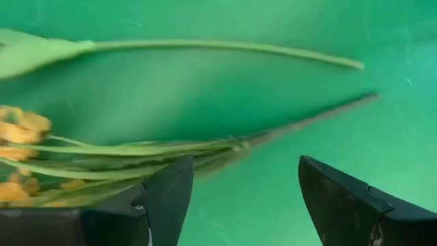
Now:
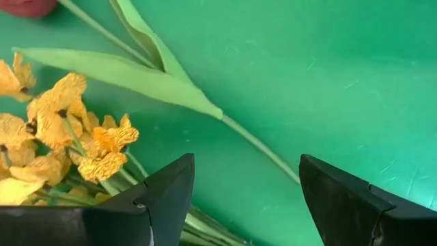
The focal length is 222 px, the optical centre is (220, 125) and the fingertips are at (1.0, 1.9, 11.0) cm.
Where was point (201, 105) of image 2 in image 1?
[67, 51]
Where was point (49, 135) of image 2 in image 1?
out of view
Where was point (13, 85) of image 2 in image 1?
out of view
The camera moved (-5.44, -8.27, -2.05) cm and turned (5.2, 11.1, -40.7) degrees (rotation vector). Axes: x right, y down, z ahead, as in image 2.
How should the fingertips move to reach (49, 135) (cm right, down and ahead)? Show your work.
In image 1: out of view, so can't triangulate
Depth by eye: about 11.0 cm
Right of the camera = (x - centre x) * depth / focal length = (49 - 220) * 11.0 / 222 = -8.5 cm
Down from the camera = (y - centre y) * depth / focal length = (135 - 125) * 11.0 / 222 = 0.5 cm
From the fingertips = (right, down, depth) - fingertips = (-8.5, 0.5, 11.0) - (1.0, 1.9, 11.0) = (-9.5, -1.4, 0.0) cm
Between the fingers? no
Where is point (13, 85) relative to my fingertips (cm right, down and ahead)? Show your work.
In image 1: out of view, so can't triangulate
Depth by eye: about 12.6 cm
Right of the camera: about -11.9 cm
Down from the camera: about -2.3 cm
From the fingertips = (right, down, depth) - fingertips = (-11.9, -2.3, 12.6) - (1.0, 1.9, 11.0) = (-12.9, -4.2, 1.6) cm
Between the fingers? no
